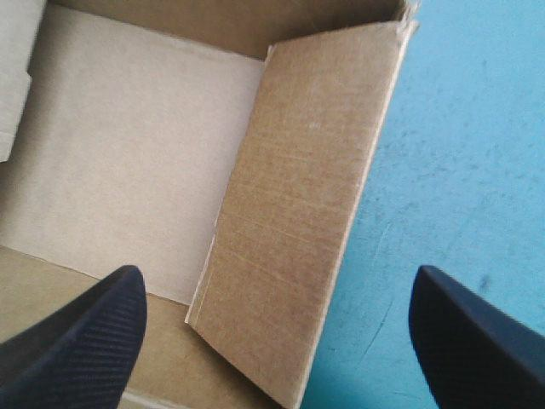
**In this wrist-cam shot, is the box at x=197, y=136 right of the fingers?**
no

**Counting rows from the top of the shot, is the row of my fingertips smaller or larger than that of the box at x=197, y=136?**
The row number is larger for the fingertips.

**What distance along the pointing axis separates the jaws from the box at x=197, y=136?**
That'd be 7.3 in.

